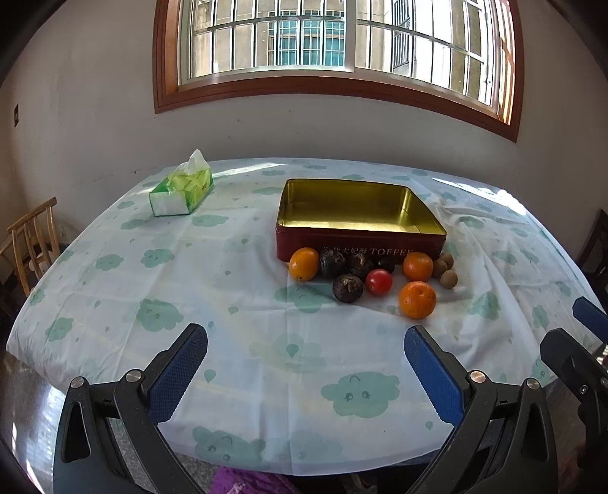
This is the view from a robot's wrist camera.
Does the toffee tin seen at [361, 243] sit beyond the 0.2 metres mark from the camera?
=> Yep
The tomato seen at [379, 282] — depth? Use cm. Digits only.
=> 25.0
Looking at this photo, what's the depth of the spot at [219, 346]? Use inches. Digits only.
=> 8.0
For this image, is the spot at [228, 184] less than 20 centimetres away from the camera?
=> Nope
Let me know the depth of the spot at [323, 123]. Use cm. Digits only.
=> 71.9
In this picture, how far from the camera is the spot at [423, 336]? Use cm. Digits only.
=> 9.5
